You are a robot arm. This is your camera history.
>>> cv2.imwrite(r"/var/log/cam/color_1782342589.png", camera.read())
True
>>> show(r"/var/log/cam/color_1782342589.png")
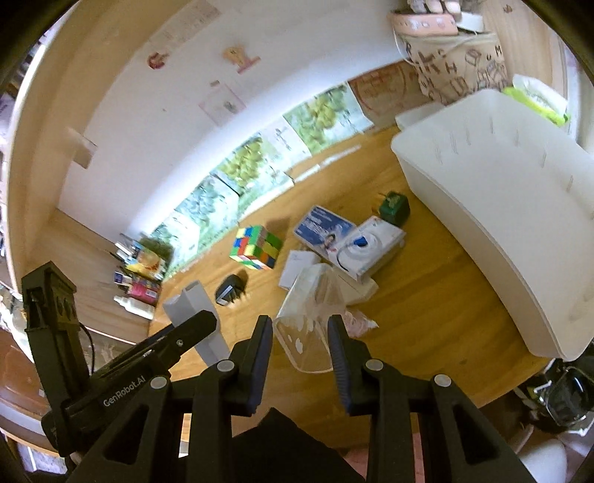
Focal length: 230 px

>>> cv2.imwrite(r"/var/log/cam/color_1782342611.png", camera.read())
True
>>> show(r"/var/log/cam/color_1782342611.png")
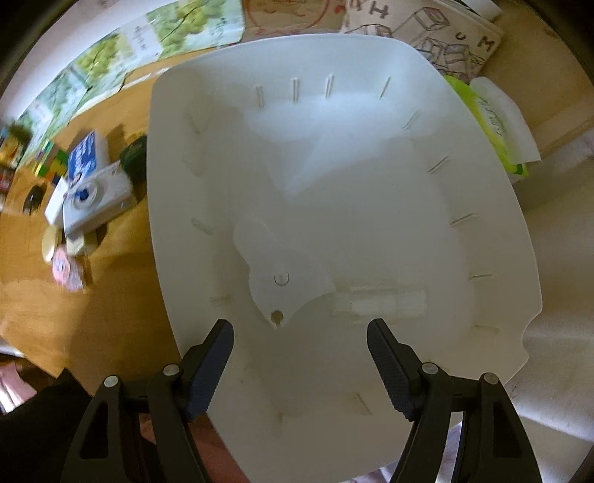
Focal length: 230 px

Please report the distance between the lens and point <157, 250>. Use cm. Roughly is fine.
10 cm

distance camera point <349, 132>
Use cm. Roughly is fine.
20 cm

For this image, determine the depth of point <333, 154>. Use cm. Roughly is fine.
20 cm

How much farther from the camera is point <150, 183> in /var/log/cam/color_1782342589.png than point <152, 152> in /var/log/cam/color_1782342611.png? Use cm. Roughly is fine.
35 cm

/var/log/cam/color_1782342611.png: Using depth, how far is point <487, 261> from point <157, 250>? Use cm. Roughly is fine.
26 cm

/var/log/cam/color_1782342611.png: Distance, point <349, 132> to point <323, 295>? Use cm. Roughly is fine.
16 cm

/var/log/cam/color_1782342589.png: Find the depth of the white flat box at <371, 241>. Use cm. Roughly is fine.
26 cm

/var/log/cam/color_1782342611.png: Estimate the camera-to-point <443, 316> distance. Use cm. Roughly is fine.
18 cm

